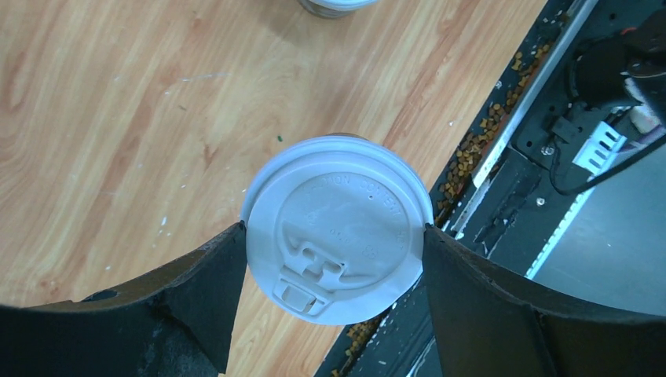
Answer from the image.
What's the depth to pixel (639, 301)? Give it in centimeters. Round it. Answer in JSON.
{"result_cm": 41}

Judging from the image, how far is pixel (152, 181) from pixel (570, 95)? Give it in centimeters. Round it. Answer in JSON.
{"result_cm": 41}

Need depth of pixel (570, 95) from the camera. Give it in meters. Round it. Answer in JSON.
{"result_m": 0.33}

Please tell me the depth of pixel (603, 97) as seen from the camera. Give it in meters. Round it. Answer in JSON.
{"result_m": 0.30}

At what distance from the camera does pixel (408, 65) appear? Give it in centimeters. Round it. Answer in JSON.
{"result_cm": 31}

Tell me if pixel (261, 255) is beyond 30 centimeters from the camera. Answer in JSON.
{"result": false}

